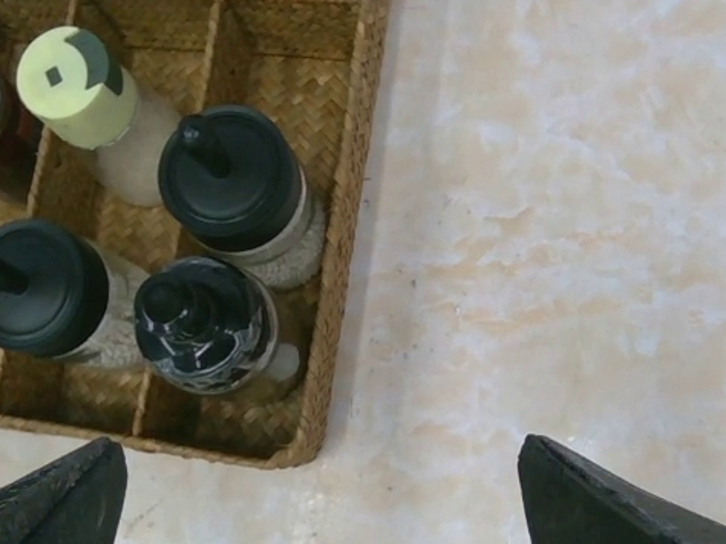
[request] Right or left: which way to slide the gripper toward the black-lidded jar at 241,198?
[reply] left
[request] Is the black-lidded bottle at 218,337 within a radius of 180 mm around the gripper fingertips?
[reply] yes
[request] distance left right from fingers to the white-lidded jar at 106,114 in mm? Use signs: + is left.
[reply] +109
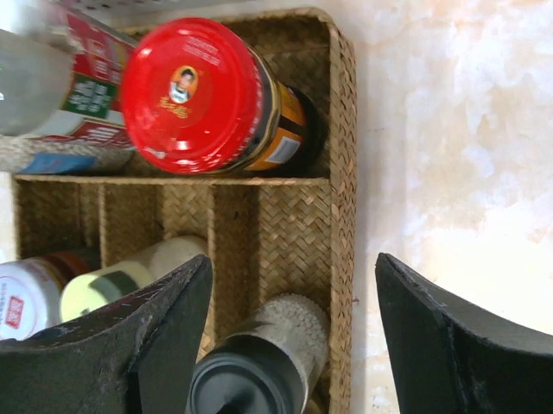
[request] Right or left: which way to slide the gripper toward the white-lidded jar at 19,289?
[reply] left
